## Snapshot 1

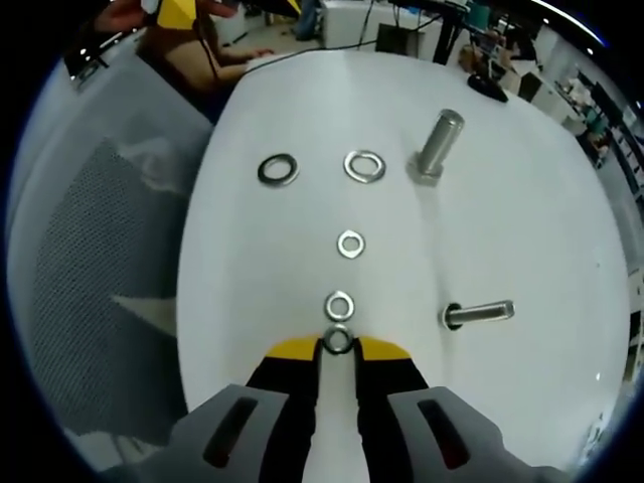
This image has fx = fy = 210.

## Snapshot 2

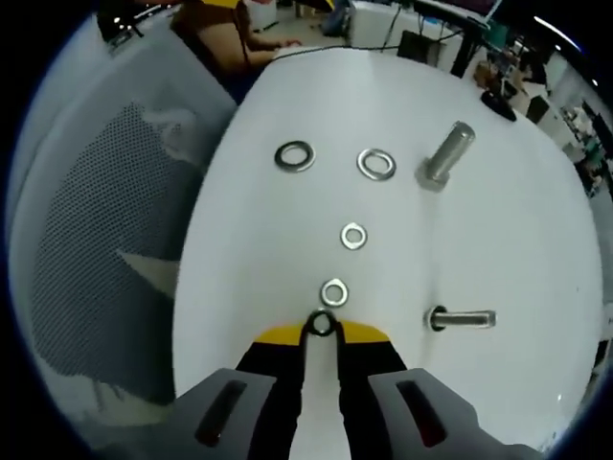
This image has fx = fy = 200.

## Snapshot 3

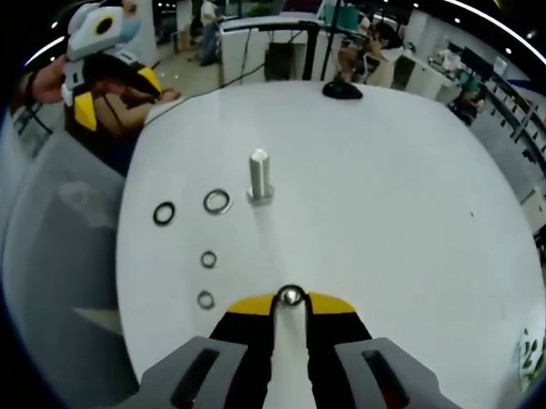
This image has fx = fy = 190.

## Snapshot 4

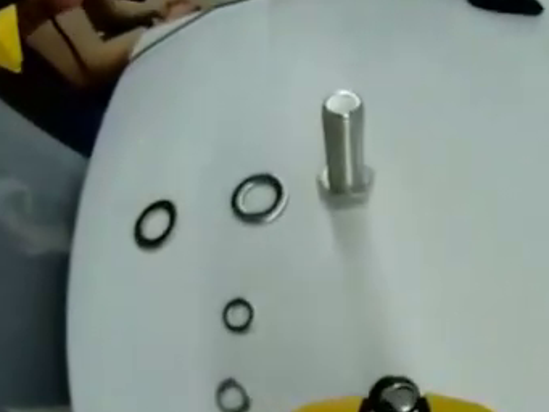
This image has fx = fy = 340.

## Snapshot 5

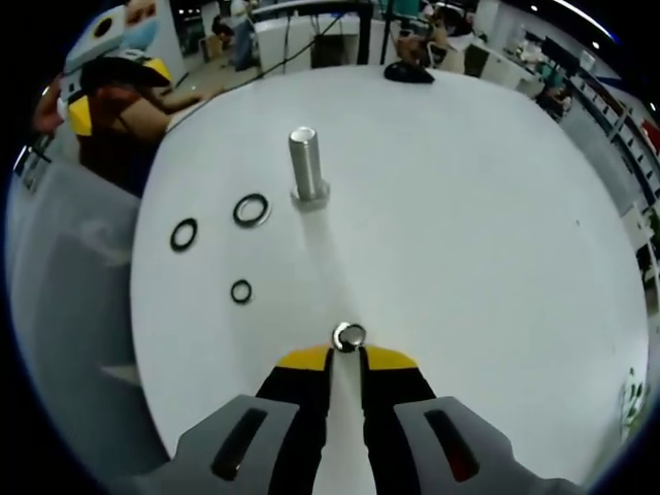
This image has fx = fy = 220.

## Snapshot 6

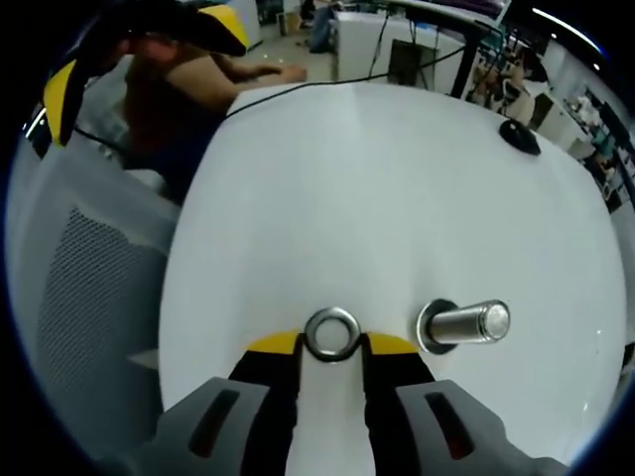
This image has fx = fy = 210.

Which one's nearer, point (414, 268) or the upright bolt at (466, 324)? The upright bolt at (466, 324)
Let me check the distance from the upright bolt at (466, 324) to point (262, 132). About 0.250 meters
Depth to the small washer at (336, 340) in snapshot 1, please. About 0.123 meters
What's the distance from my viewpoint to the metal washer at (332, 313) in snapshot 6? About 0.126 meters
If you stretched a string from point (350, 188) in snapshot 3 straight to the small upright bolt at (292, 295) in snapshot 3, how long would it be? About 0.175 meters
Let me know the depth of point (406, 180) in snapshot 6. About 0.172 meters
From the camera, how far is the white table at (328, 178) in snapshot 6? About 0.174 meters
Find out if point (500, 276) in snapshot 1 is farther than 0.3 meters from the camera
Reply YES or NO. NO
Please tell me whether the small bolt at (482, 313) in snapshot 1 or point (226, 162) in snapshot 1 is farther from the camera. Point (226, 162) in snapshot 1
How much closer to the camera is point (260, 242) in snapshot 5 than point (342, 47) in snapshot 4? 0.124 meters
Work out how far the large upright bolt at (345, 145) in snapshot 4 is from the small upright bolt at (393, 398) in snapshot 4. About 0.115 meters
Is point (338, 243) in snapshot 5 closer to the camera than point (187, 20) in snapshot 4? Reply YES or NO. YES
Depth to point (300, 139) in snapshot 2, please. About 0.179 meters
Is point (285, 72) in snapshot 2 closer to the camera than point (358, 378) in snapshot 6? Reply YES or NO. NO
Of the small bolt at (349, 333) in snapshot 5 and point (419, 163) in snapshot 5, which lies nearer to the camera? The small bolt at (349, 333) in snapshot 5
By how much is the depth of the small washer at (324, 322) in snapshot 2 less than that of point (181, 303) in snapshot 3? 0.041 meters
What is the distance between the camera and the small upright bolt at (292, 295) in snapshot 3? About 0.122 meters
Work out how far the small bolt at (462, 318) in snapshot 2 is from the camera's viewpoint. About 0.087 meters
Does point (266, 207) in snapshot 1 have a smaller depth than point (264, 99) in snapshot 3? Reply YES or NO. YES
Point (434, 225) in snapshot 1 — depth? About 0.151 meters
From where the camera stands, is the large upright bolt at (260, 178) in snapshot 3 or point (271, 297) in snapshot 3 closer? Point (271, 297) in snapshot 3
